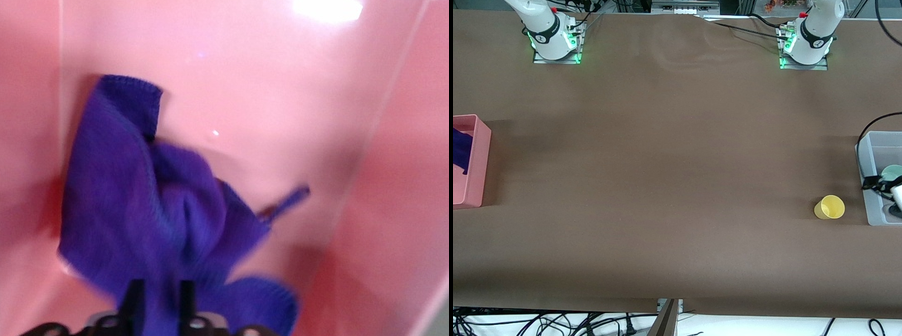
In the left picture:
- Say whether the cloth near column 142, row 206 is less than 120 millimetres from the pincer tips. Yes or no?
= Yes.
